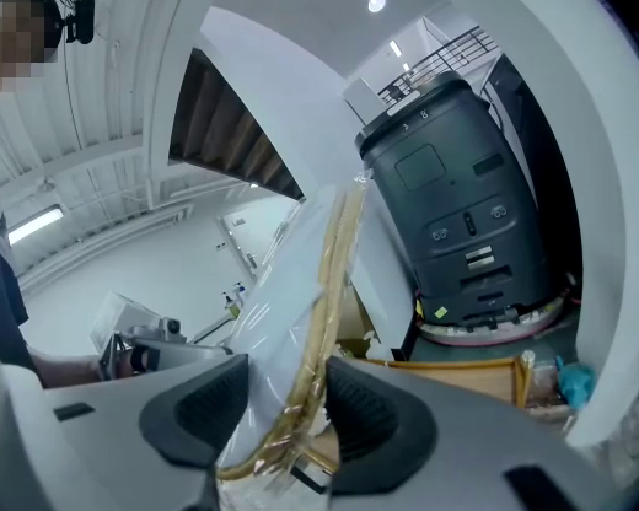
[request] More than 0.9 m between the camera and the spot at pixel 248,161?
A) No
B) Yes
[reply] B) Yes
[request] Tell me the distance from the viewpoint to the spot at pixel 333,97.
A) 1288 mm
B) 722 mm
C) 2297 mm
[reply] A) 1288 mm
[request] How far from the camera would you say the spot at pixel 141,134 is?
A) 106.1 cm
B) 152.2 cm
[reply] A) 106.1 cm
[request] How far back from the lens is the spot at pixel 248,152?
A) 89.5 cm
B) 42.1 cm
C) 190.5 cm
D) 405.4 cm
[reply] C) 190.5 cm
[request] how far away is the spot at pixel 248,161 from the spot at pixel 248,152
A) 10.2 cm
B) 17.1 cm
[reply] A) 10.2 cm
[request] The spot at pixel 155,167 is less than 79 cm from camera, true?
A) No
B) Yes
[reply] A) No
